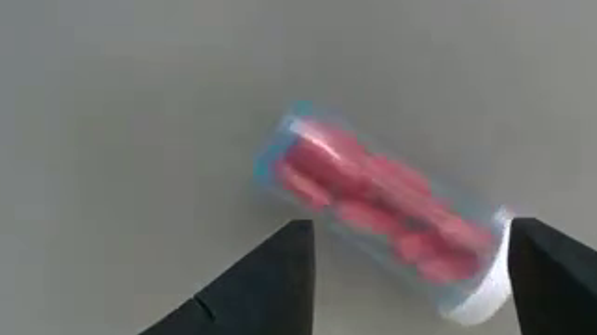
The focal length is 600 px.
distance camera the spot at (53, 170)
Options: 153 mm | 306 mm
153 mm
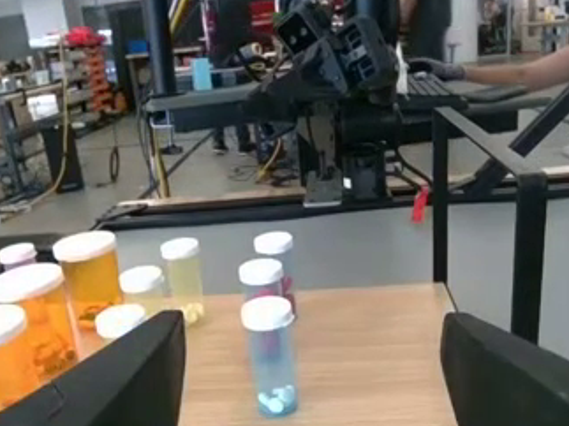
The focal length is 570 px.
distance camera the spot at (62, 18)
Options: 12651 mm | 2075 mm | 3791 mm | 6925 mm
3791 mm
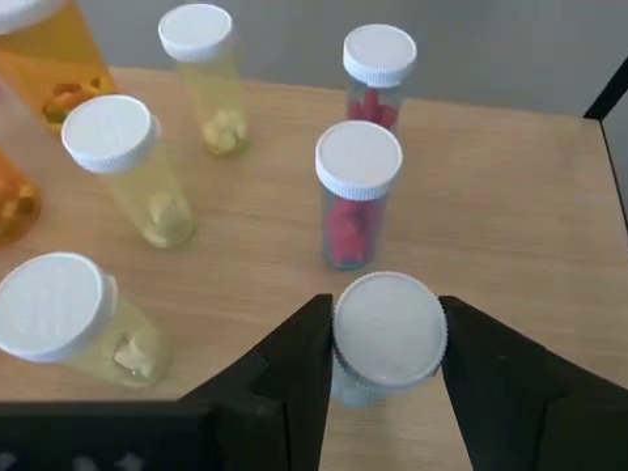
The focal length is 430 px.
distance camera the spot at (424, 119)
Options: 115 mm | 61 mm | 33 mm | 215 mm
215 mm
